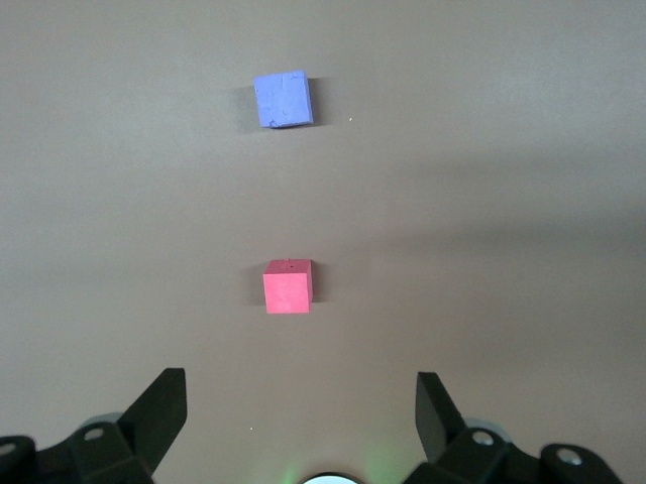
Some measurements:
What's nearer the camera in this picture, the pinkish-red cube at pixel (289, 288) or the purple-blue cube at pixel (283, 98)?
=> The purple-blue cube, by the look of it.
Give me the direct distance from the purple-blue cube at pixel (283, 98) to the pinkish-red cube at pixel (289, 288).
=> That's roughly 24.5 centimeters.
the pinkish-red cube at pixel (289, 288) how wide
=> roughly 6.6 centimeters
In the real world, how wide is the purple-blue cube at pixel (283, 98)?
=> Close to 6.5 centimeters.
